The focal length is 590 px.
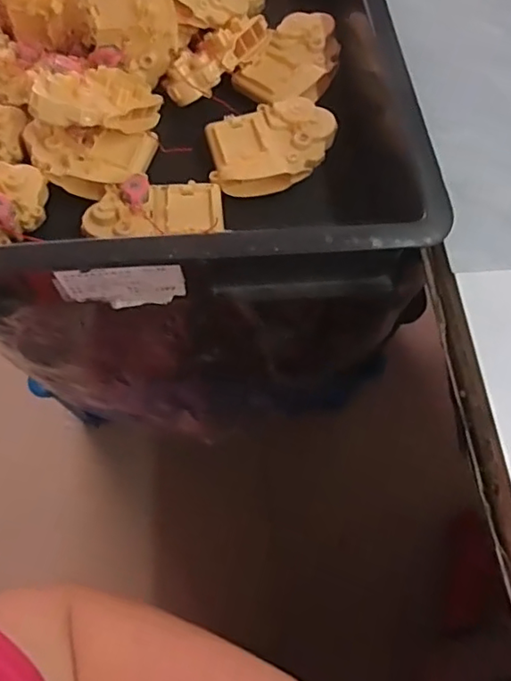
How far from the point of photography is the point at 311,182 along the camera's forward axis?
46.3 cm

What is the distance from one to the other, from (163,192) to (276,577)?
73.8 cm

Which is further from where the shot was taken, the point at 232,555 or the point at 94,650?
the point at 232,555

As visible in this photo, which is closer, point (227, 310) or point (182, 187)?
point (182, 187)

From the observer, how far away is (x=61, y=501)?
103.7cm

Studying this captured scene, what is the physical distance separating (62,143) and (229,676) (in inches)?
13.78

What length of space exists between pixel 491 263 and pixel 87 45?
36.2cm

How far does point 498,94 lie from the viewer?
1.358 feet

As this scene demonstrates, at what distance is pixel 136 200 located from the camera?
1.304 ft

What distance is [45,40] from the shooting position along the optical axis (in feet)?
1.524

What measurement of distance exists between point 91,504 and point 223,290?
2.483 ft

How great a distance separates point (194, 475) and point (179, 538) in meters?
0.103

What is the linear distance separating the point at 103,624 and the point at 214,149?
0.310 metres

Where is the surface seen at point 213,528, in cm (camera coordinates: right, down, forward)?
(-7.0, 30.3, 102.8)

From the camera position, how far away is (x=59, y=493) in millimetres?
1037

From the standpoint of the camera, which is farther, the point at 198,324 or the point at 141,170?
the point at 198,324

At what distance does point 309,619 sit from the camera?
3.069ft

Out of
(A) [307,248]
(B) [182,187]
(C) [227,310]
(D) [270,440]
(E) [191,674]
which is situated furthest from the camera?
(D) [270,440]

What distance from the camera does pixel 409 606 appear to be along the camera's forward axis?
0.769m

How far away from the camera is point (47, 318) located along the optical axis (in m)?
0.495

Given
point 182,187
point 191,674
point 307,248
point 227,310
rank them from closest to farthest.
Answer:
point 191,674, point 307,248, point 182,187, point 227,310

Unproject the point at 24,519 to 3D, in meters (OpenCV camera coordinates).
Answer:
(-0.384, 0.289, 1.023)

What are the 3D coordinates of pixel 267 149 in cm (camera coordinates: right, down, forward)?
(0.9, -14.4, 42.4)
